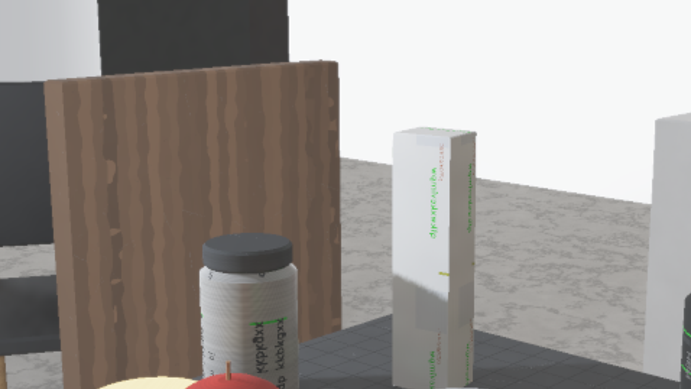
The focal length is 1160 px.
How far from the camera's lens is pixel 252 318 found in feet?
2.514

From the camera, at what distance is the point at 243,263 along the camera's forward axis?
76.1 cm

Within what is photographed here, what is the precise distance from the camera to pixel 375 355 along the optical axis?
0.895 m

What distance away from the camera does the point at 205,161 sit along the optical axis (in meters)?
1.873

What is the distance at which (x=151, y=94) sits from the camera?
1.782 m

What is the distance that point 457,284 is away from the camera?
796 mm

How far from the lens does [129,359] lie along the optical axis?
1.815 meters

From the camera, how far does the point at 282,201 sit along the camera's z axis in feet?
6.571
